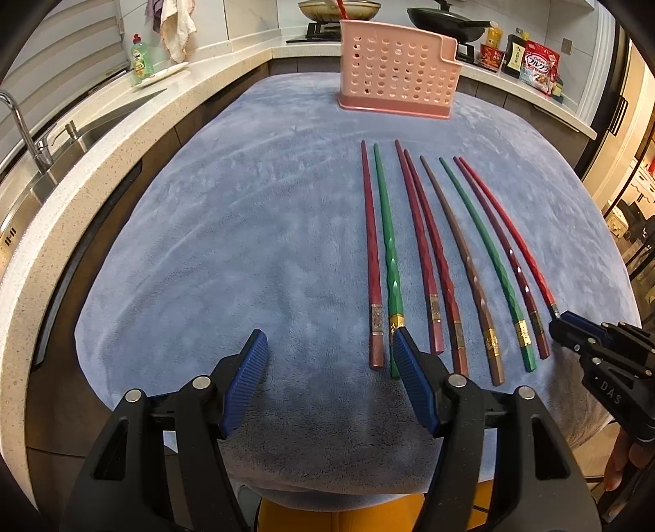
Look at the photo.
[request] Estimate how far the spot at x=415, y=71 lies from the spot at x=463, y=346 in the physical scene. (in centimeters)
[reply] Best guess: 35.6 cm.
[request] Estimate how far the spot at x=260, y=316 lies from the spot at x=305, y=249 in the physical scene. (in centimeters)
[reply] Best guess: 5.8 cm.
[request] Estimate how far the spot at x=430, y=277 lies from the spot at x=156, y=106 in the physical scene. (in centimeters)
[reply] Best guess: 44.0 cm.
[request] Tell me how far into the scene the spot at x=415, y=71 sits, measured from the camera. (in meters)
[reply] The spot at x=415, y=71 sits about 0.266 m away.
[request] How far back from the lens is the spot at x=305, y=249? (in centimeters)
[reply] The camera is 18.2 cm from the spot at x=305, y=249.
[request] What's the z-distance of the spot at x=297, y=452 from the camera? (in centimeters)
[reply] Approximately 10.9 cm.
